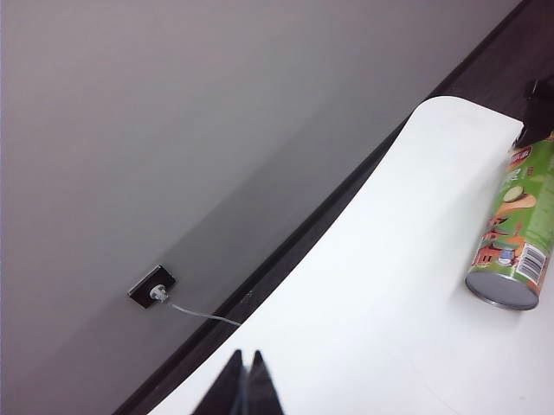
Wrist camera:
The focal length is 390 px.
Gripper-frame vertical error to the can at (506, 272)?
down by 15.3 cm

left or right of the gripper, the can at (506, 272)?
right

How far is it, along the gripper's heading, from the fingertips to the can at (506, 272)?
23.2 cm

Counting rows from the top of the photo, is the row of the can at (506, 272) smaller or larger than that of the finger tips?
smaller

